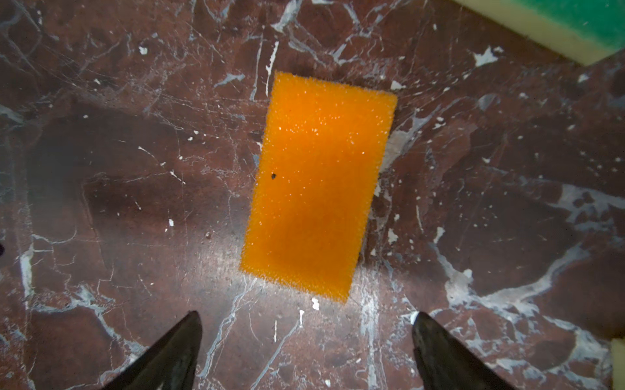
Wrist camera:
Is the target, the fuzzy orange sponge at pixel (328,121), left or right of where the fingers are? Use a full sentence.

In the photo, the fuzzy orange sponge at pixel (328,121) is found to the right of the gripper.

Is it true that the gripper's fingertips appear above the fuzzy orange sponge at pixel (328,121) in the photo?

No.

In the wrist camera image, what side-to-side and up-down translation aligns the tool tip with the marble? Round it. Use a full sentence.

Relative to where the gripper currently aims, the marble lies 12 cm left and 8 cm up.

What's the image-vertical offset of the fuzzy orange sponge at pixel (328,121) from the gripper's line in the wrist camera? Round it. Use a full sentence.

Viewed through the wrist-mounted camera, the fuzzy orange sponge at pixel (328,121) is displaced vertically from the gripper's boresight by 7 cm up.

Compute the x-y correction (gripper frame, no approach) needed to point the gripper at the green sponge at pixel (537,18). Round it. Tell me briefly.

It's 12 cm right and 11 cm up.

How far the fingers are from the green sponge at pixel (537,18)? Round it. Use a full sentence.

The distance from the fingertips to the green sponge at pixel (537,18) is 18 cm.

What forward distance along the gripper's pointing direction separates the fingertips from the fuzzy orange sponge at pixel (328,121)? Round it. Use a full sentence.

Ignoring sideways offset, the fuzzy orange sponge at pixel (328,121) is ahead of the fingertips along the gripper's axis by 6 cm.

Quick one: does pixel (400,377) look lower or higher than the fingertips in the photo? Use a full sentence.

Pixel (400,377) is lower in the photo.

